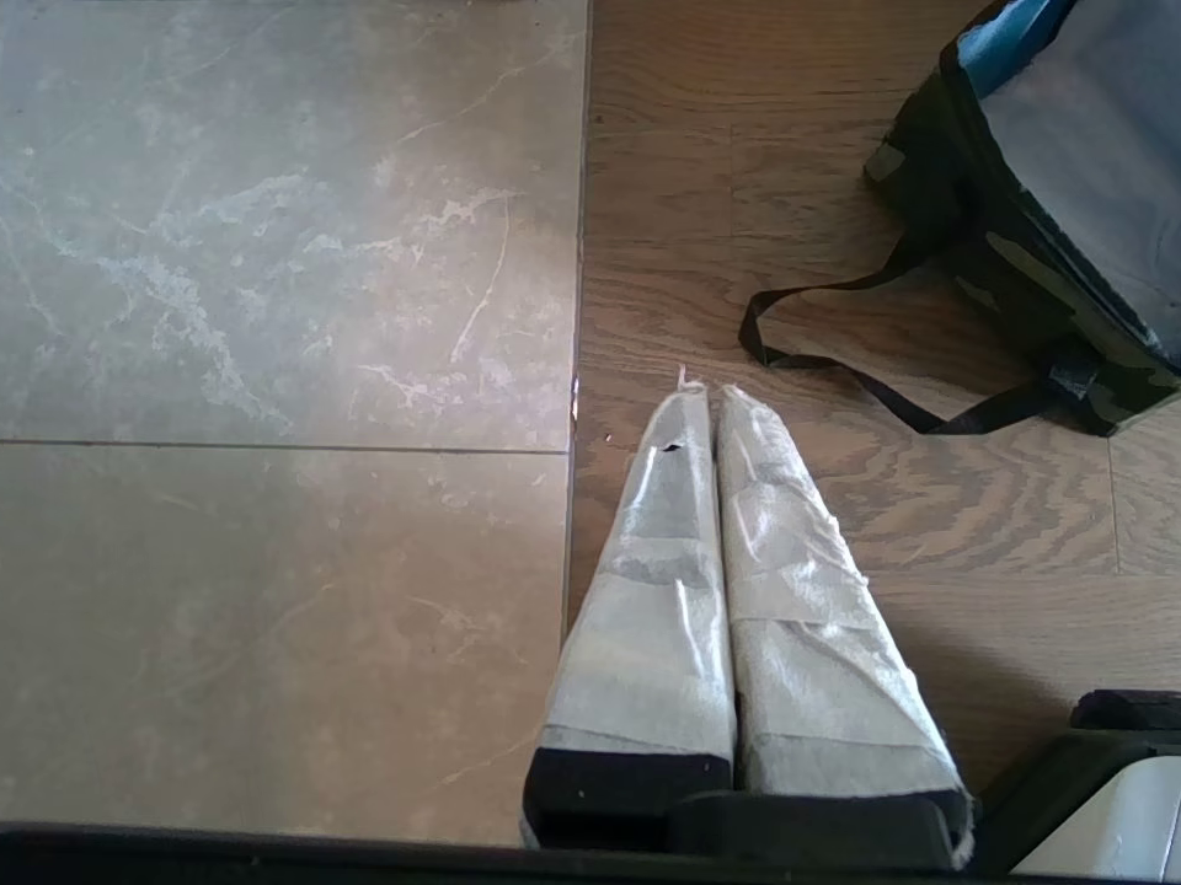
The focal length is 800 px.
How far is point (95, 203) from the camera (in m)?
0.72
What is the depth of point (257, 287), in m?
0.70
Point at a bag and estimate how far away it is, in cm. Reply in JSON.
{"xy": [1122, 167], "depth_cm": 67.1}
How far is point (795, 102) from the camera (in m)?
0.72
